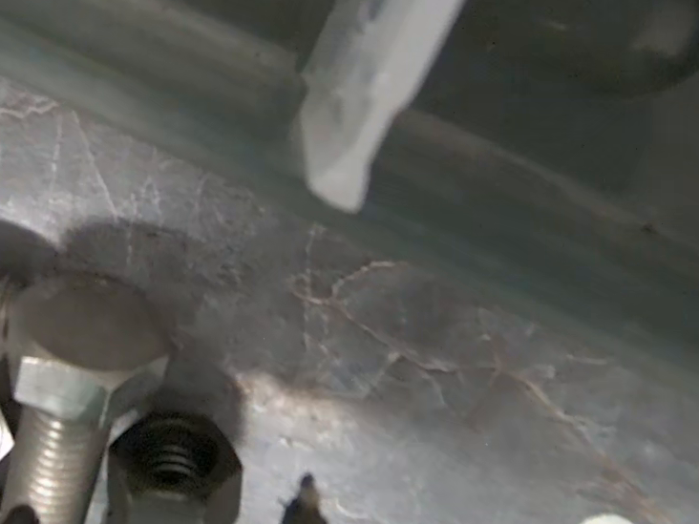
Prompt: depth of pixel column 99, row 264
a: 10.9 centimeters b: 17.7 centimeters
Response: a

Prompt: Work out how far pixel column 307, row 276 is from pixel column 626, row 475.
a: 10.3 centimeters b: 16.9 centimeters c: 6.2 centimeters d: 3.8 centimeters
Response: c

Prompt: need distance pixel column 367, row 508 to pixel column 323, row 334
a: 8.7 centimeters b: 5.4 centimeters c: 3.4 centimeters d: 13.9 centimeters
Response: c

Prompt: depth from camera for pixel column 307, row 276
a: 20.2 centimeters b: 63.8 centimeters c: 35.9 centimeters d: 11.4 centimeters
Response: d

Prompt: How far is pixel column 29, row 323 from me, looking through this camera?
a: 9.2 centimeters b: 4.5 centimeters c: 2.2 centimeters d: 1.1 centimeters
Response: a

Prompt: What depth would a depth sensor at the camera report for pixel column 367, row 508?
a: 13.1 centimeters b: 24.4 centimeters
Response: a

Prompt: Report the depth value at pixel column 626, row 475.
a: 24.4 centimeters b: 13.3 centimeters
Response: b

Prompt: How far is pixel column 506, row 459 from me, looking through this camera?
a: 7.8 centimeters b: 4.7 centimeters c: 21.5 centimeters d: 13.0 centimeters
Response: d

